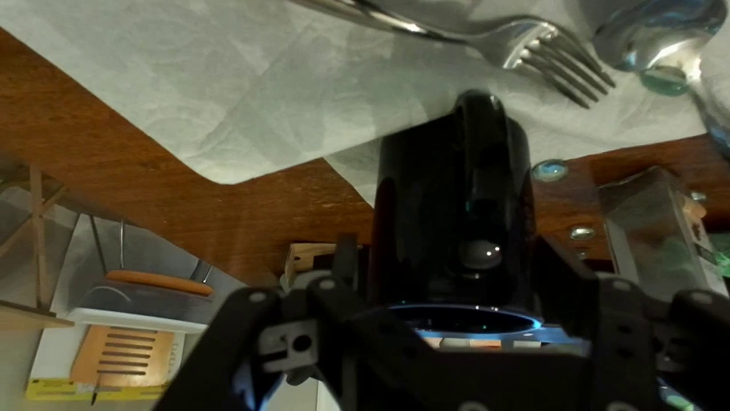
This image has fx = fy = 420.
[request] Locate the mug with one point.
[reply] (450,210)
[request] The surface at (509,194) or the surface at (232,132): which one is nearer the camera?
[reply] the surface at (509,194)
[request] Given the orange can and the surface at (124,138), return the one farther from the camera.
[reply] orange can not visible
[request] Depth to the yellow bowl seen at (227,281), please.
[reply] not in this picture
